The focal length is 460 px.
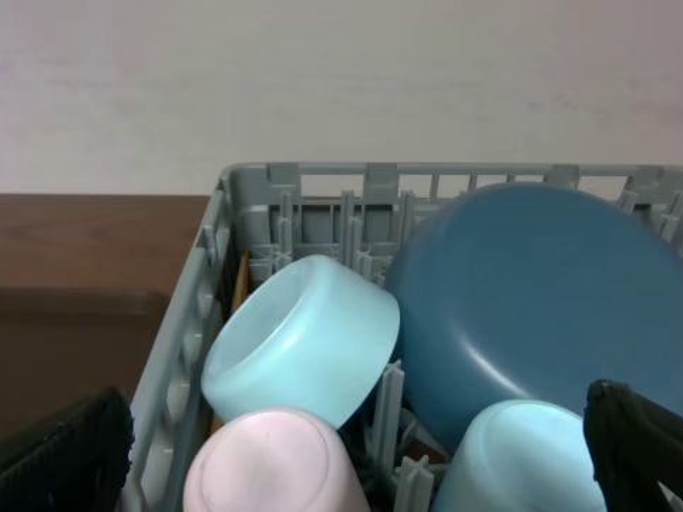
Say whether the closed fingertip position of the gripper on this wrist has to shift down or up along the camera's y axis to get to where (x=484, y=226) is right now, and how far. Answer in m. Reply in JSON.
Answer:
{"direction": "up", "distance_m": 0.052}

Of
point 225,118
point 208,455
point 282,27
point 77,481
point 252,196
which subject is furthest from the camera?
point 225,118

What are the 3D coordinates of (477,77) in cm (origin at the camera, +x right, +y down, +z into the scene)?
(16.6, -21.8, 55.9)

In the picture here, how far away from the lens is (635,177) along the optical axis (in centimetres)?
46.4

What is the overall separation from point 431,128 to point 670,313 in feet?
1.331

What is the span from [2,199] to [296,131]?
0.378 meters

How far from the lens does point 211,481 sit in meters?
0.155

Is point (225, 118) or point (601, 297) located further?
point (225, 118)

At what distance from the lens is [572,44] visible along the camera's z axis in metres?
0.544

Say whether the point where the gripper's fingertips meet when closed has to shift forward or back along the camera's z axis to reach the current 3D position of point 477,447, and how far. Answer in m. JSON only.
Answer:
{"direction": "forward", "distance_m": 0.068}

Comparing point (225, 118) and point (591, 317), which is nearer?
point (591, 317)

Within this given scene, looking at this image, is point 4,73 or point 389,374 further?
point 4,73

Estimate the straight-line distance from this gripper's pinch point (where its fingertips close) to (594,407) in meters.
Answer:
0.050

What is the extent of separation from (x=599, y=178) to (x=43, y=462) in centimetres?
67.2

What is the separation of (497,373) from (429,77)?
43.8 centimetres

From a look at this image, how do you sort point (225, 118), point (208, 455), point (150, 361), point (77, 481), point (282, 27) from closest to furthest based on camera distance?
point (77, 481) < point (208, 455) < point (150, 361) < point (282, 27) < point (225, 118)

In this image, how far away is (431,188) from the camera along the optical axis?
438mm

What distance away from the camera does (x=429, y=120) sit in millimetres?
584

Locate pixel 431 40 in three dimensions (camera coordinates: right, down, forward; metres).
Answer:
(0.106, -0.253, 0.538)

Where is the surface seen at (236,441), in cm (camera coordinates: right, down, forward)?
(-3.7, 6.7, 16.6)

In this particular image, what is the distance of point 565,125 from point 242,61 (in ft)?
1.362

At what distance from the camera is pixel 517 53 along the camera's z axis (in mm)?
547

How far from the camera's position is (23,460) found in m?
0.066

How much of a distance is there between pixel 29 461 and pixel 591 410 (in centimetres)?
10.0

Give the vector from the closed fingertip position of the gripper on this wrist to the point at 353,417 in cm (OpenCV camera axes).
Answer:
(0.5, 4.7, 13.9)

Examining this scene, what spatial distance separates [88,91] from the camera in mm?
547

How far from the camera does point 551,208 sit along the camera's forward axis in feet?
0.917
